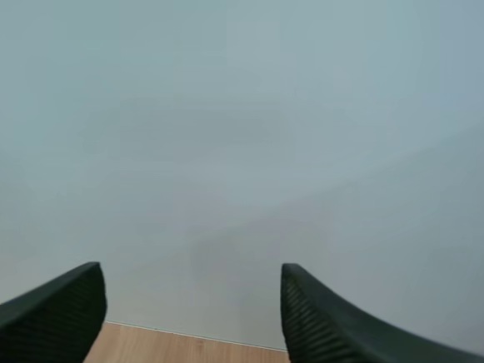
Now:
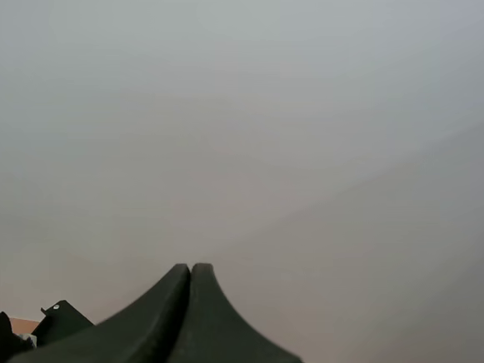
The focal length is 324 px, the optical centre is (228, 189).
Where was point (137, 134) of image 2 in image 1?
[24, 39]
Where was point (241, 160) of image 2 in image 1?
[242, 83]
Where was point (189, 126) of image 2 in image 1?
[122, 12]
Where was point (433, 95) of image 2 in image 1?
out of view
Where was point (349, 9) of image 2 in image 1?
out of view
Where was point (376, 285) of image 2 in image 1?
[478, 288]
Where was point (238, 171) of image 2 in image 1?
[238, 106]
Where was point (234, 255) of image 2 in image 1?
[241, 243]
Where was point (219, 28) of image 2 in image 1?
out of view
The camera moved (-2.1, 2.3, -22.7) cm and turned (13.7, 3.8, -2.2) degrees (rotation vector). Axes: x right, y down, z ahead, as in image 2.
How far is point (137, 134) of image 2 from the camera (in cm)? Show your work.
Same point in image 1: (24, 39)
Lens distortion: small
Without the rotation = (24, 39) rotated by (-13.7, -3.8, 2.2) degrees = (15, 113)
Disparity in x = 15 - 137 = -122 px
Pixels from centre = 15 - 228 = -213 px
Depth = (focal length * move right - pixels from centre * move ahead) / disparity = (324 * (-2.1) - (-213) * (-22.7)) / (-122) = (-680.4 - 4835.1) / (-122) = -5515.5 / (-122) = 45.2 cm
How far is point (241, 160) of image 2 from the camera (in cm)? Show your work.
Same point in image 1: (242, 83)
Lens distortion: small
Without the rotation = (242, 83) rotated by (-13.7, -3.8, 2.2) degrees = (223, 164)
Disparity in x = 223 - 241 = -18 px
Pixels from centre = 223 - 228 = -5 px
Depth = (focal length * move right - pixels from centre * move ahead) / disparity = (324 * (-2.1) - (-5) * (-22.7)) / (-18) = (-680.4 - 113.5) / (-18) = -793.9 / (-18) = 44.1 cm
